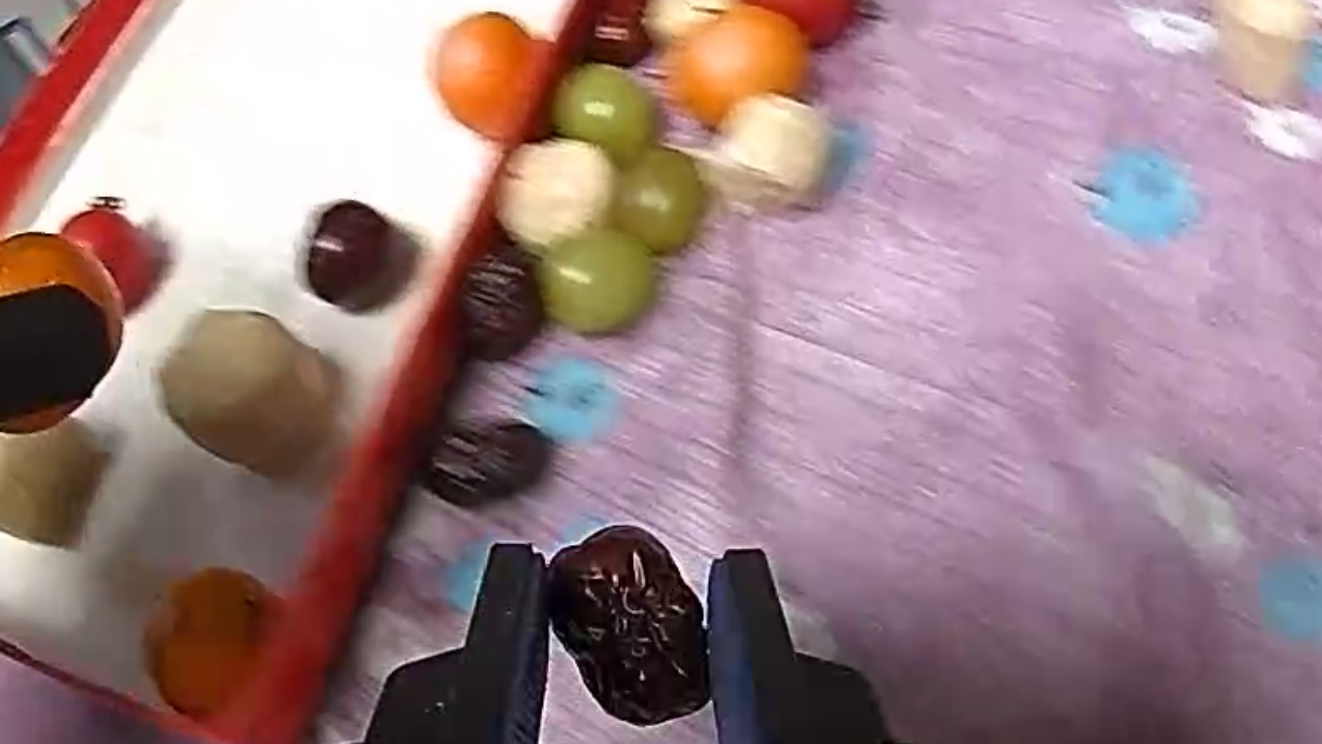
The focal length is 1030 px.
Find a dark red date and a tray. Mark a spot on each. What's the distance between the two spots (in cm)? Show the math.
Dark red date: at (630, 619), depth ≈ 12.0 cm
Tray: at (360, 452), depth ≈ 21.4 cm
Offset in the image plane ≈ 5.7 cm
Depth offset = 21.4 - 12.0 = 9.4 cm
Distance = sqrt(offset in the image plane^2 + depth offset^2) = sqrt(5.7^2 + 9.4^2) = 11.0 cm
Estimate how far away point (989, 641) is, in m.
0.18
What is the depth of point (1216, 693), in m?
0.15
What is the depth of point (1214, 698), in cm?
15.5
